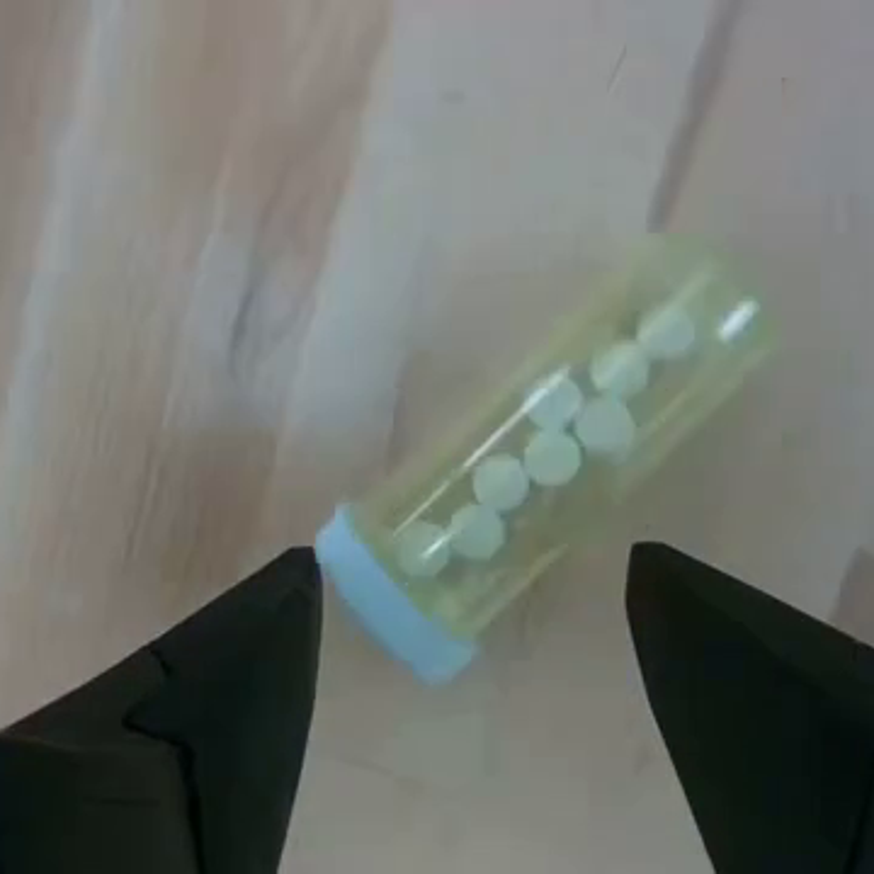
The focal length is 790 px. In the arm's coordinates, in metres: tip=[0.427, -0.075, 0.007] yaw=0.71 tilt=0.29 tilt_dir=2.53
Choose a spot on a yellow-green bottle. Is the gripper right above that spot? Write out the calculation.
Yellow-green bottle: pixel (552, 481)
Going straight down, the gripper lands at: (473, 579)
Error right in the picture: about 0.010 m
Error up in the picture: about 0.014 m
Picture right, in the arm's axes = (cos(yaw), sin(yaw)) = (cos(0.71), sin(0.71)) = (0.758, 0.652)
Picture up, in the arm's axes = (-sin(yaw), cos(yaw)) = (-0.652, 0.758)
Move = error right * picture right + error up * picture up = 0.010 * (0.758, 0.652) + 0.014 * (-0.652, 0.758) = (-0.002, 0.017) m
Target = tip + move = (0.427, -0.075) + (-0.002, 0.017) = (0.425, -0.058) m
Length of the move = sqrt((-0.002)^2 + 0.017^2) = 0.017 m
Lined up (within 0.02 m)? 0.017 < 0.02, so yes
